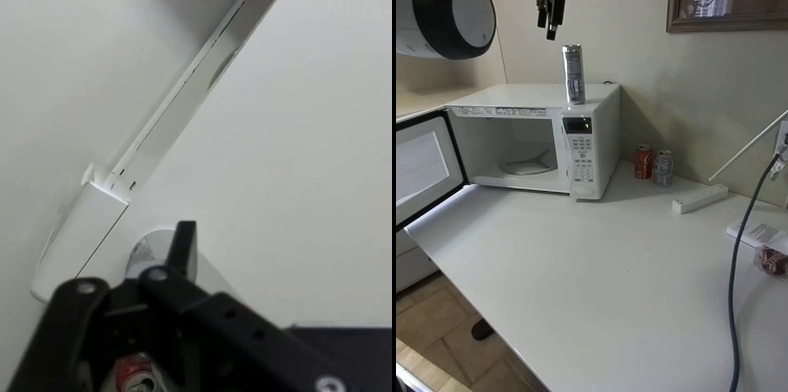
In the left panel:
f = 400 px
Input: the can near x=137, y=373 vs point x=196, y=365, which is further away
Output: The can near x=137, y=373
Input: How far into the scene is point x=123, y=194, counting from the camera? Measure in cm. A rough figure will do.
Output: Approx. 35 cm
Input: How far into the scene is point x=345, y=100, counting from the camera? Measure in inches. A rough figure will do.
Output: Approx. 14 in
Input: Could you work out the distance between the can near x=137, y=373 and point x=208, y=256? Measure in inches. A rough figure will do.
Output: Approx. 11 in
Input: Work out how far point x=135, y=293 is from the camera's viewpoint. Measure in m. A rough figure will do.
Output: Approx. 0.12 m
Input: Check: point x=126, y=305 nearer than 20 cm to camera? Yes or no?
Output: Yes
